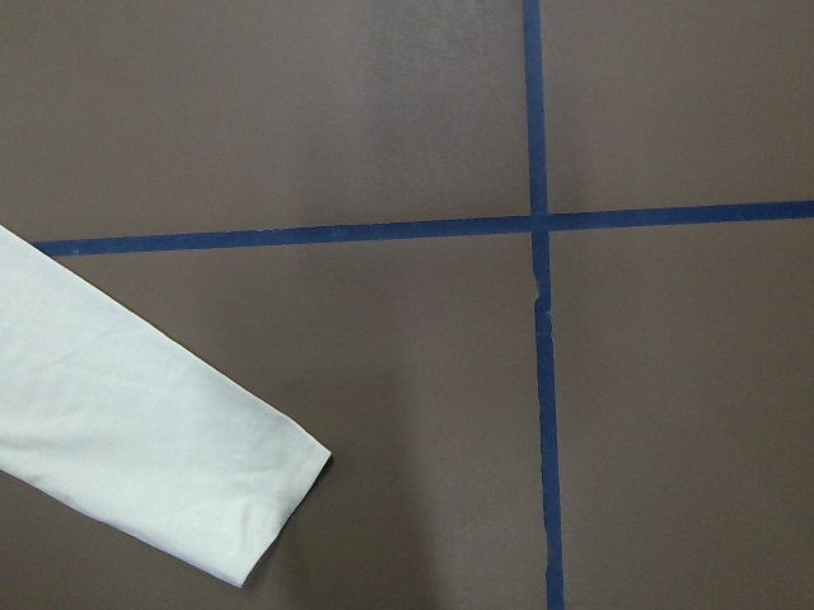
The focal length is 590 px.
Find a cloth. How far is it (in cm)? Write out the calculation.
Location: (120, 425)
Endpoints: (60, 499), (168, 338)
Size in pixels = sqrt((168 - 60)^2 + (499 - 338)^2) = 194 px
Actual size ≈ 12.4 cm
Depth = focal length * actual size / size in pixels = 590 * 12.4 / 194 = 37.7 cm
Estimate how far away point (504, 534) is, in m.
0.348
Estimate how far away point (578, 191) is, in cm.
34.5
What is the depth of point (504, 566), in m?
0.347
